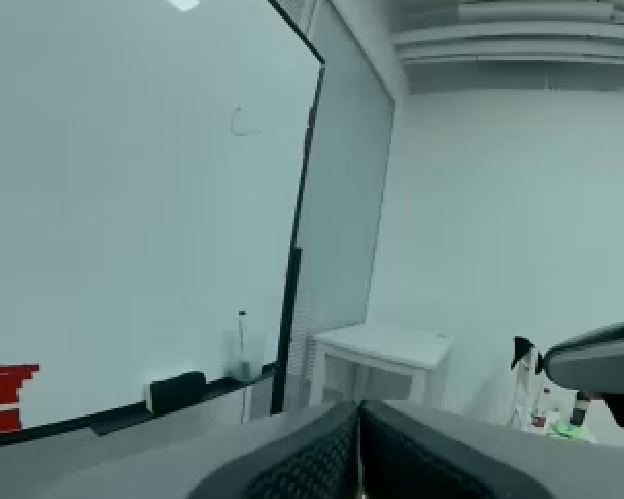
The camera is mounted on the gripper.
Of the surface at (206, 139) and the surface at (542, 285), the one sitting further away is the surface at (542, 285).
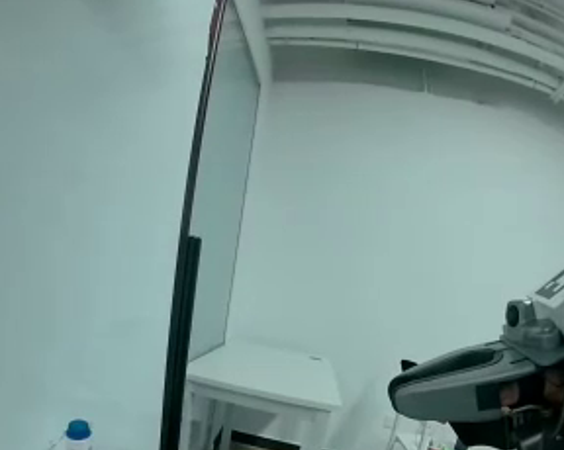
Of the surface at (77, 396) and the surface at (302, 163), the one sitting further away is the surface at (302, 163).
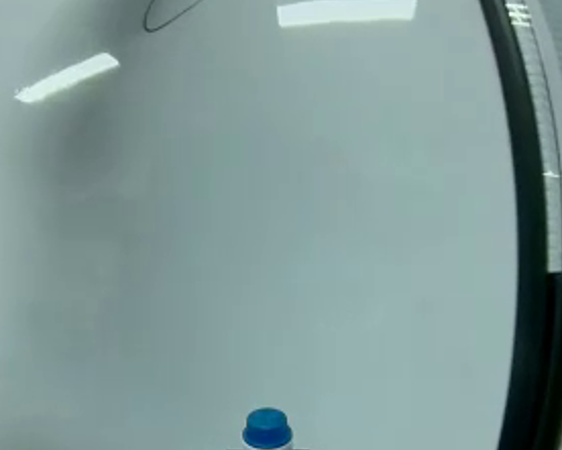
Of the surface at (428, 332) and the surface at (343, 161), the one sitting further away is the surface at (343, 161).
